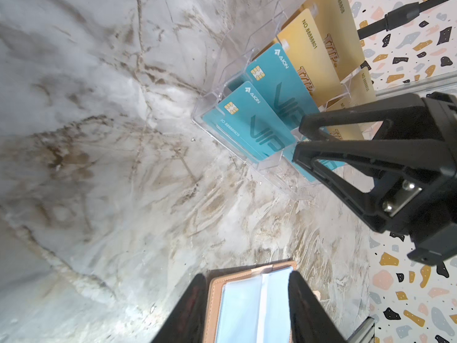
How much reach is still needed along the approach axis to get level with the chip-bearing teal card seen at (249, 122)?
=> 5.1 inches
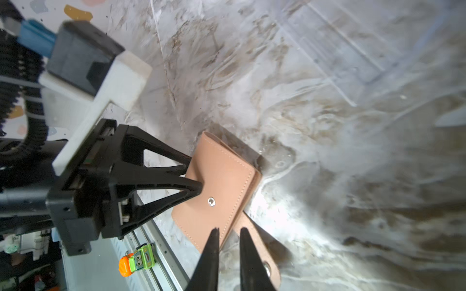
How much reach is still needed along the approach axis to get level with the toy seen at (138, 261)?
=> 3.0 inches
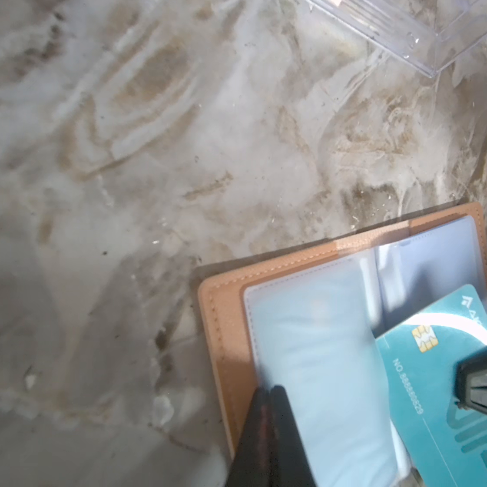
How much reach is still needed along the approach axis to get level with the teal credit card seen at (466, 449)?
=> 0.5 inches
